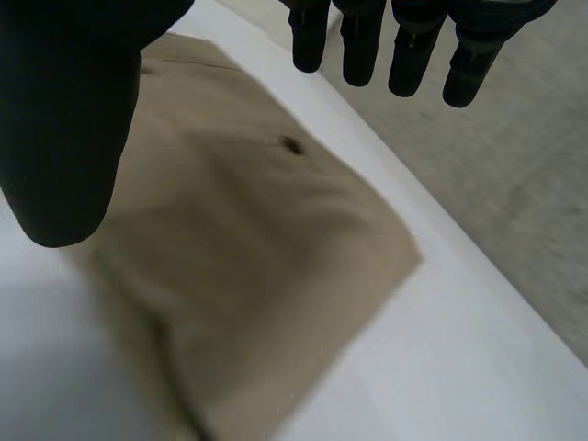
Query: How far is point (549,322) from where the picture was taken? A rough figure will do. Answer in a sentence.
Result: I'd say 60 centimeters.
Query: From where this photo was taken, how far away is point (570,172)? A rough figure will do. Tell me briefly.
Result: Looks like 59 centimeters.
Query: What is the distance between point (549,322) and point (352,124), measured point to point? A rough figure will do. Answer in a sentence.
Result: It comes to 49 centimeters.
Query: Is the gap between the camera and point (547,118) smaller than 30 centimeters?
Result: No.
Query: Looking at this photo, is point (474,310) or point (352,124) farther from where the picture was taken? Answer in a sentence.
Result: Point (352,124) is the more distant one.
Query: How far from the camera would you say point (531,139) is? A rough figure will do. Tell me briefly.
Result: Roughly 62 centimeters from the viewpoint.
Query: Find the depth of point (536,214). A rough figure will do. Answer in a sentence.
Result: Its depth is about 62 centimeters.
